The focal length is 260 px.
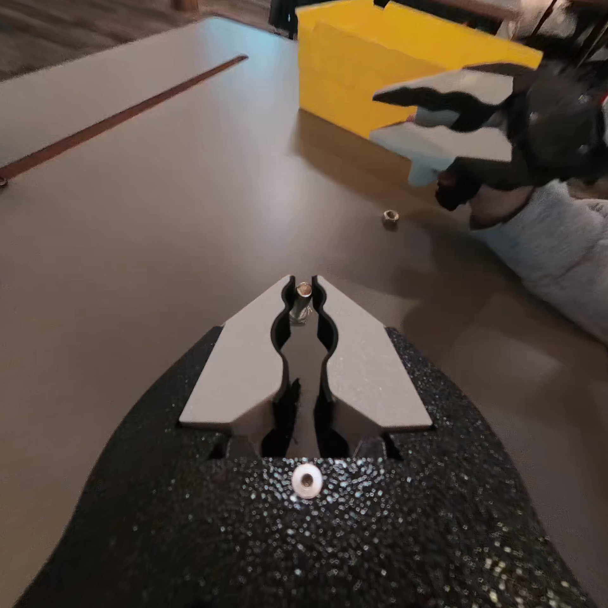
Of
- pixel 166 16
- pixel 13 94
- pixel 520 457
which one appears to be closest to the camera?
pixel 520 457

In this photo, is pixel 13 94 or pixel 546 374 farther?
pixel 13 94

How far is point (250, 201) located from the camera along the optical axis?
0.914ft

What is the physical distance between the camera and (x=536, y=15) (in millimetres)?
1871

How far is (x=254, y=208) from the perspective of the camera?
27.3 cm

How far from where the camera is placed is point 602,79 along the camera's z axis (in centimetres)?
278.2

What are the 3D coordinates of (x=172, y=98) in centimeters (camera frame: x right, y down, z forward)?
(-19.1, -29.8, 37.0)

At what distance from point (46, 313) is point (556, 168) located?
1.263 feet

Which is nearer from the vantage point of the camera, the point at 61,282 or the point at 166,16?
the point at 61,282

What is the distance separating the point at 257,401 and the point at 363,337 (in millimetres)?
43

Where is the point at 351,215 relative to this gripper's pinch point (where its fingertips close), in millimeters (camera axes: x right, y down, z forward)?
(53, -85, 136)

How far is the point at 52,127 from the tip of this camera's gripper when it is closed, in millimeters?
380

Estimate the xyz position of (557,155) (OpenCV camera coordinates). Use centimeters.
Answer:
(18.1, -10.6, 18.2)

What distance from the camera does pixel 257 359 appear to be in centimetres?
8.2

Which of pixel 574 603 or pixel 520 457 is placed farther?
pixel 520 457

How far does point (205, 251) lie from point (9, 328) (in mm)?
144

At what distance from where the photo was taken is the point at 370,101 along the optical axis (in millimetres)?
339

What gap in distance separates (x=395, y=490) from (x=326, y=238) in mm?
240

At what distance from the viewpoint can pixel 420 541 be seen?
4.2 cm

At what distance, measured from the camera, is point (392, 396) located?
7.0cm

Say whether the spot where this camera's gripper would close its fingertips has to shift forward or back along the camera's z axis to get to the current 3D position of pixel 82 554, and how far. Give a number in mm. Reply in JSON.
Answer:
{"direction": "back", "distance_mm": 109}

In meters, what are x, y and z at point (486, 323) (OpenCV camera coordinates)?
(0.167, 0.018, 0.234)

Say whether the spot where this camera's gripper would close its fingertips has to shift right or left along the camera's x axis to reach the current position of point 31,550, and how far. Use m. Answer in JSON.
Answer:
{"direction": "left", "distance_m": 0.134}

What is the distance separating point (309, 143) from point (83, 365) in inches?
14.18

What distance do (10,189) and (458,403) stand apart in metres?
0.388

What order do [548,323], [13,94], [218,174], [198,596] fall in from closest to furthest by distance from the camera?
[198,596] → [548,323] → [218,174] → [13,94]

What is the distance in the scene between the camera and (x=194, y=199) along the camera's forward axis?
26.9 cm
